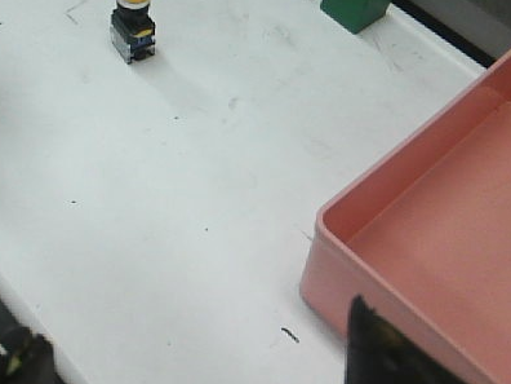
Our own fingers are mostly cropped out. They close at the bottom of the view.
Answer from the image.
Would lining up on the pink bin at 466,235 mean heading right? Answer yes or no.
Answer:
yes
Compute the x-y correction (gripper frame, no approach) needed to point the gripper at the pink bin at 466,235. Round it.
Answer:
right by 8 in; down by 5 in
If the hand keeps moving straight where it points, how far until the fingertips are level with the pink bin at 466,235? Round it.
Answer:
14 in
